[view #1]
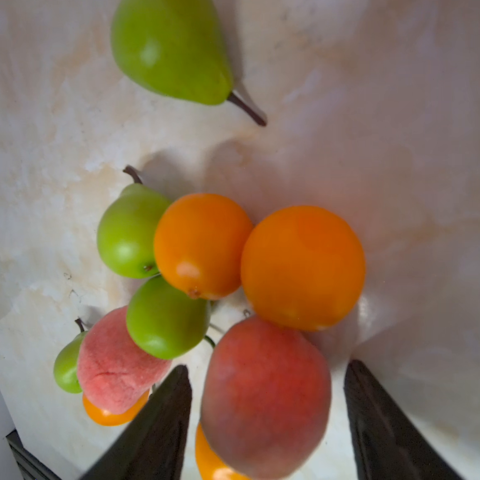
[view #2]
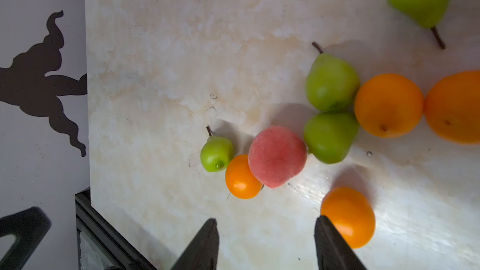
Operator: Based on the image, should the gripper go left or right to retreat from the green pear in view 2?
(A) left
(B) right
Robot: A
